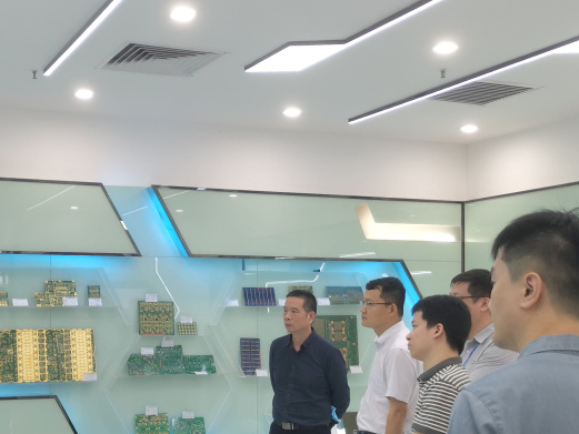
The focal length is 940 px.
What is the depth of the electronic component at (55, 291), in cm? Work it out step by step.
Edge pixels: (33, 295), (77, 294)
True size: about 29.7 cm
Apparent size = sqrt((77 - 33)^2 + (295 - 294)^2) = 44 px
Depth = focal length * true size / apparent size = 940 * 29.7 / 44 = 634.5 cm
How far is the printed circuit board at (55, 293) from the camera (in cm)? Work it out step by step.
Edge pixels: (33, 295), (77, 294)
True size: about 29.6 cm
Apparent size = sqrt((77 - 33)^2 + (295 - 294)^2) = 44 px
Depth = focal length * true size / apparent size = 940 * 29.6 / 44 = 632.4 cm
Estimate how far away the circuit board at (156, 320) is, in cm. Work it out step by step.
Edge pixels: (138, 318), (174, 318)
True size: about 26.3 cm
Apparent size = 174 - 138 = 36 px
Depth = focal length * true size / apparent size = 940 * 26.3 / 36 = 686.7 cm
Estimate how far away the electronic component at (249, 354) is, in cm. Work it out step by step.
Edge pixels: (249, 337), (251, 375)
True size: about 28.2 cm
Apparent size = sqrt((251 - 249)^2 + (375 - 337)^2) = 38 px
Depth = focal length * true size / apparent size = 940 * 28.2 / 38 = 697.6 cm
